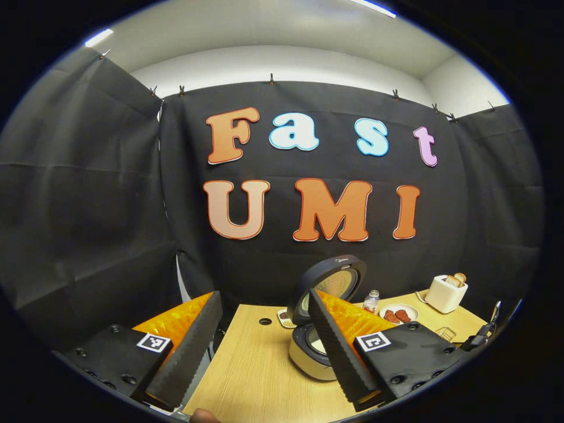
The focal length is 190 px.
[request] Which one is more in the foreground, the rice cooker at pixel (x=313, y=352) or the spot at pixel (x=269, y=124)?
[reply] rice cooker at pixel (x=313, y=352)
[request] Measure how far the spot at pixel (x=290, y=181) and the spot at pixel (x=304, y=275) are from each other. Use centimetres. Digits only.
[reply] 52.8
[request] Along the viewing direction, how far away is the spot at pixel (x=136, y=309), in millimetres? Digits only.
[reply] 480
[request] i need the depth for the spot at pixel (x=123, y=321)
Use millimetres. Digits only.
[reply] 385
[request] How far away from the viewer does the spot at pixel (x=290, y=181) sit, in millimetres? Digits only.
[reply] 835
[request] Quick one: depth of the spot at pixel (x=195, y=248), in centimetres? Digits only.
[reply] 93.5
